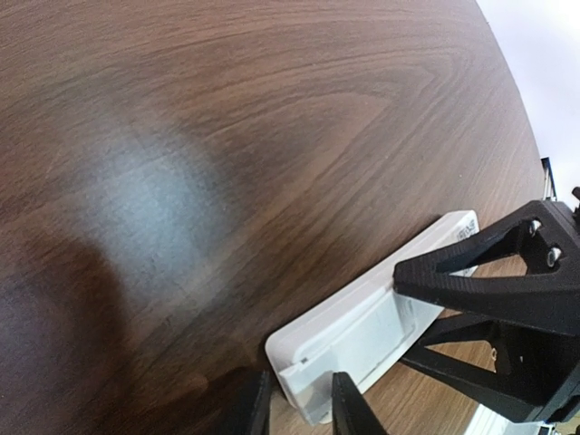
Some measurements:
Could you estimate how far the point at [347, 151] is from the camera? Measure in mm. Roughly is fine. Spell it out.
one hundred thirty-eight millimetres
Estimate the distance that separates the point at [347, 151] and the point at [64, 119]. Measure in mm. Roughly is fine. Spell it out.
one hundred sixteen millimetres
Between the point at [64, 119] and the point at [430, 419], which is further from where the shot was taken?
the point at [430, 419]
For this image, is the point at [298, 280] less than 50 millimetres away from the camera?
no
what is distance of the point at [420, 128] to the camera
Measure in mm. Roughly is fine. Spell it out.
one hundred seventy-nine millimetres
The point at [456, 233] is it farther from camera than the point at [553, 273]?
yes
